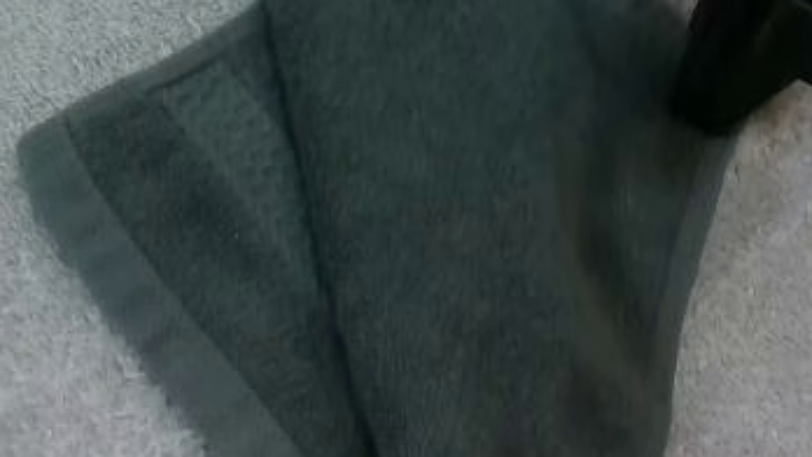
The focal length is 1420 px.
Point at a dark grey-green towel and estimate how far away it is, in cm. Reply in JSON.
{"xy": [390, 227], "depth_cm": 35.5}
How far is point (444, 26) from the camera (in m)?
0.388
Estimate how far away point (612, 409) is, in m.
0.343
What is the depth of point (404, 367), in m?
0.338
